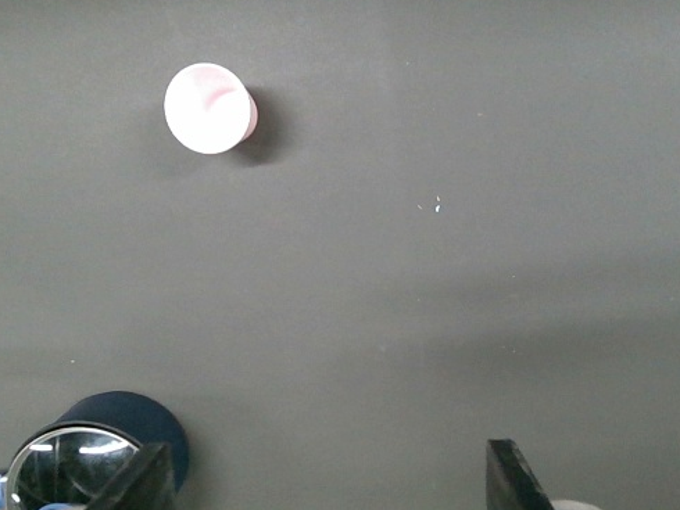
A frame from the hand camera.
Q: How far away from the viewer does the spot at (616,43) sit? Measure in centimeters.
A: Roughly 52.5 cm from the viewpoint.
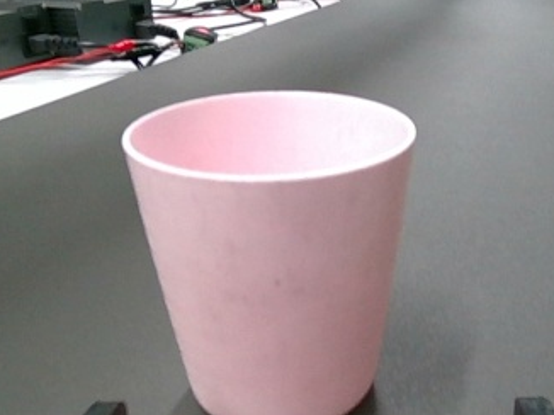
Q: How far away from the viewer does the spot at (72,9) sit? Measure in centimeters.
A: Roughly 68.0 cm from the viewpoint.
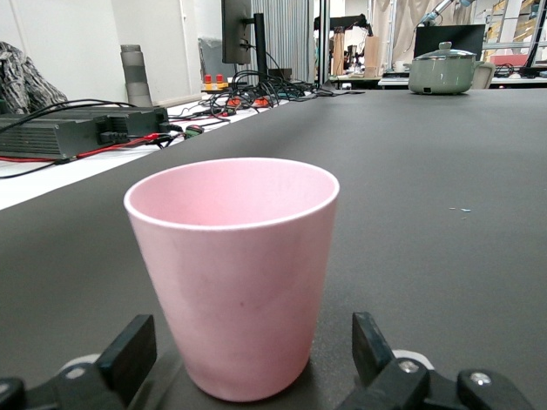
Q: How far away from the viewer does the spot at (285,33) sit? Measure in centimeters.
A: Roughly 274.4 cm from the viewpoint.
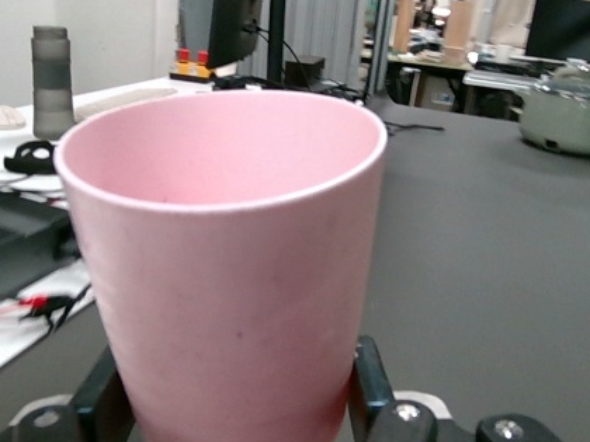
Q: How far away from the viewer does the spot at (96,235) sit? Measure in centimeters.
A: Roughly 9.7 cm from the viewpoint.
